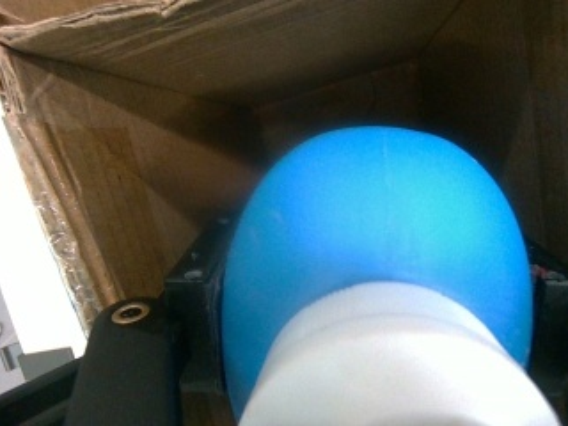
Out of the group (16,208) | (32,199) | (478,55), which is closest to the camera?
(32,199)

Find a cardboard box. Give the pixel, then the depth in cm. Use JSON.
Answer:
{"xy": [119, 167], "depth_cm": 9.0}

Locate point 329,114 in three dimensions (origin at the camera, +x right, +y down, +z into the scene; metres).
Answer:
(0.025, -0.054, 0.209)

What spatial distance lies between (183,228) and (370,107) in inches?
5.24

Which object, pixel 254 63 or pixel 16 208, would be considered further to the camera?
pixel 16 208

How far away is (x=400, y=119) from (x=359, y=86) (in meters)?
0.03

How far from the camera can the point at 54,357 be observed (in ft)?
0.99

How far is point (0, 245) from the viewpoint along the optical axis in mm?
295

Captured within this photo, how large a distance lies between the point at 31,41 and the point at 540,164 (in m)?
0.10

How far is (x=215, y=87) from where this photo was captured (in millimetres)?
133

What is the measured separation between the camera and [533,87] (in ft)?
0.26

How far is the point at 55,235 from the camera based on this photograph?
7.2 cm

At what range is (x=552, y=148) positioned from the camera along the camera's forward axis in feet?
0.25

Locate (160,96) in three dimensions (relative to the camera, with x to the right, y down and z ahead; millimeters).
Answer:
(-35, -33, 114)

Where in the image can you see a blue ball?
(377, 258)

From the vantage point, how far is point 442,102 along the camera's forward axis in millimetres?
159

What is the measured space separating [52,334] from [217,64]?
0.28m

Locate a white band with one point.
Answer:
[398, 354]

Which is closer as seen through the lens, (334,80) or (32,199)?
(32,199)

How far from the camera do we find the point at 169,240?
10.3cm
